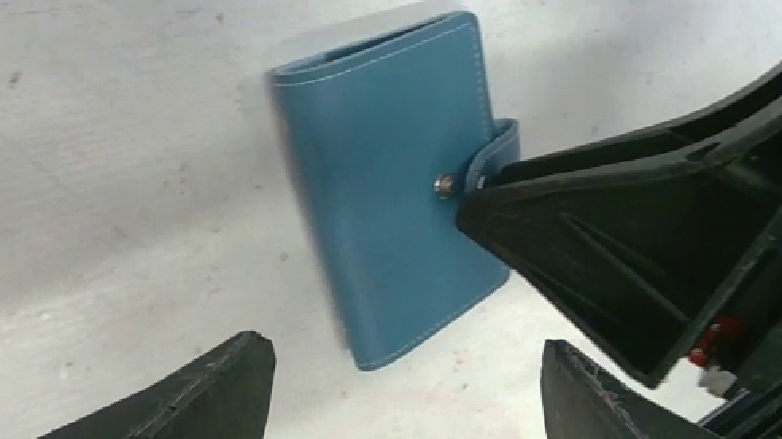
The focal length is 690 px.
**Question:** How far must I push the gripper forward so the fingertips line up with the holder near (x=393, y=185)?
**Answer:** Around 81mm forward.

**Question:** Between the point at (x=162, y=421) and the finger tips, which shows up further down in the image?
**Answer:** In the image, the point at (x=162, y=421) appears further down.

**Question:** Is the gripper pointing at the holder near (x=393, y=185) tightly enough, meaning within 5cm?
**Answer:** yes

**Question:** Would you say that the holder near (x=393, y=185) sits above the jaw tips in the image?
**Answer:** Yes.

